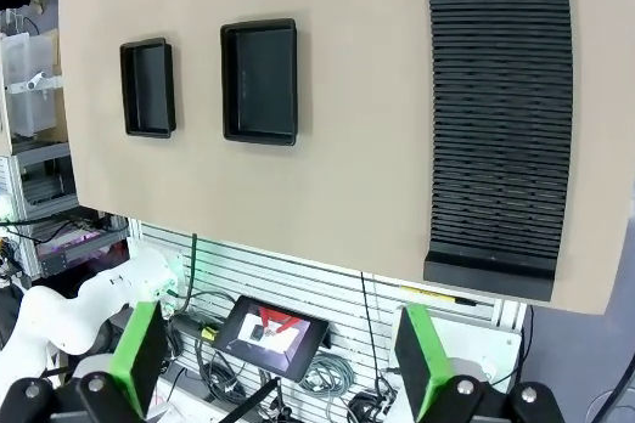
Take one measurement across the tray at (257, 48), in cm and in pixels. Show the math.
Real size ≈ 19.1 cm
Edges: (258, 21), (260, 143)
Size in the image = sqrt((260 - 258)^2 + (143 - 21)^2) = 122 px
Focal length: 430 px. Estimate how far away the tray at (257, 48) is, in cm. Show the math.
Distance from the camera = focal length * real size / size in the image = 430 * 19.1 / 122 = 67.3 cm
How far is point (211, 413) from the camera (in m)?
1.204
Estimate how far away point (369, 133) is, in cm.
60.4
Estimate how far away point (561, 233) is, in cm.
47.2
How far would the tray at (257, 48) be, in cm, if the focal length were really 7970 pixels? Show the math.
Distance from the camera = focal length * real size / size in the image = 7970 * 19.1 / 122 = 1247.8 cm
